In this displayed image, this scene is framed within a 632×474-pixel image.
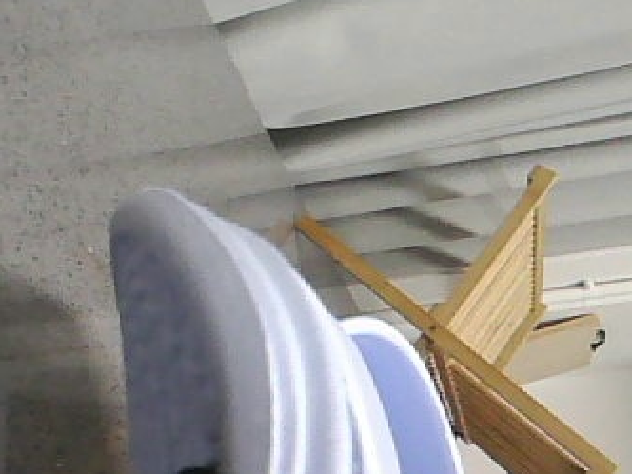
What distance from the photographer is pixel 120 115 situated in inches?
20.36

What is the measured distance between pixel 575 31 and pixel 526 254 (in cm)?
35.0

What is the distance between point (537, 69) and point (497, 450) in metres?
0.501

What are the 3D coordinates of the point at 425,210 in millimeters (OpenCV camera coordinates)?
(135, -32, 1167)

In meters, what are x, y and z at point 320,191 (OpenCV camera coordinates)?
(0.005, -0.053, 1.096)

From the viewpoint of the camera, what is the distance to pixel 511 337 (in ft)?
4.409

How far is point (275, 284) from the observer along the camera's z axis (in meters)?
0.115

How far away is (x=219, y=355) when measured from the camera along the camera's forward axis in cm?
10.6

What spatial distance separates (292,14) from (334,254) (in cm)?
29.3

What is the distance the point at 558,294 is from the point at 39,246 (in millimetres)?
1169

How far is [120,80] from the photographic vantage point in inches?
20.67

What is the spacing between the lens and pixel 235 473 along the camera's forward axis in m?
0.096

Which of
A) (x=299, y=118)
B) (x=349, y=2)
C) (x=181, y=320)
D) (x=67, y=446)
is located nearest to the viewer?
(x=181, y=320)

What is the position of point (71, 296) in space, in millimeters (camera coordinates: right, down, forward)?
(-110, 27, 418)

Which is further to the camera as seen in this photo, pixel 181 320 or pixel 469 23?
pixel 469 23

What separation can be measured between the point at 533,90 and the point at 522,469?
467mm

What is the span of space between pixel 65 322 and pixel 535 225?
759 millimetres

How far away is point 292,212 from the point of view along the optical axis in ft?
3.319

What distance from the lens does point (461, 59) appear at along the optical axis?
0.850m

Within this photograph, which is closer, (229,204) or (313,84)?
(229,204)

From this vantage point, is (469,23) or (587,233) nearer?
(469,23)

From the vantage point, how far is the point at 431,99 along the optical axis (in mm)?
917

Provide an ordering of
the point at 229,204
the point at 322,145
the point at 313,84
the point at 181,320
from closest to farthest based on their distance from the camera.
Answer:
the point at 181,320, the point at 229,204, the point at 313,84, the point at 322,145
